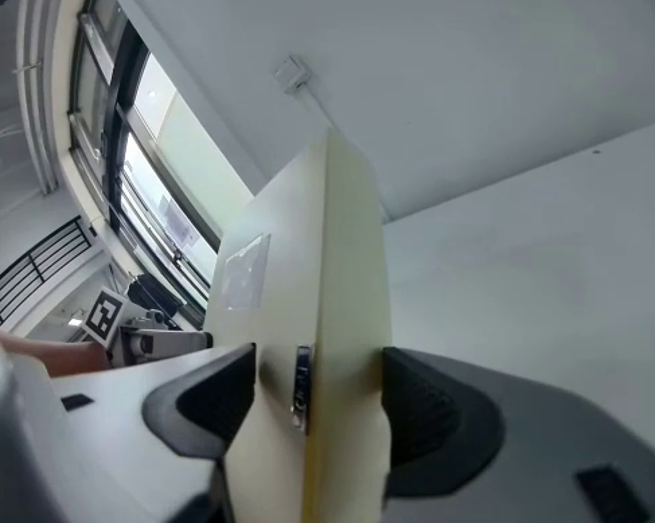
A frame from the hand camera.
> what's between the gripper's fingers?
the edge of a cream door or panel
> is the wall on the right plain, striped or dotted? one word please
plain
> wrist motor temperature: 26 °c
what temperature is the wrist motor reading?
26 °c
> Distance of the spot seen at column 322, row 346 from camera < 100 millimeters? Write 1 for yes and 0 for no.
1
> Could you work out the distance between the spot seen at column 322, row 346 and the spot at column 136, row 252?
I'd say 4021 millimeters.
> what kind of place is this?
indoors, in a white-walled building
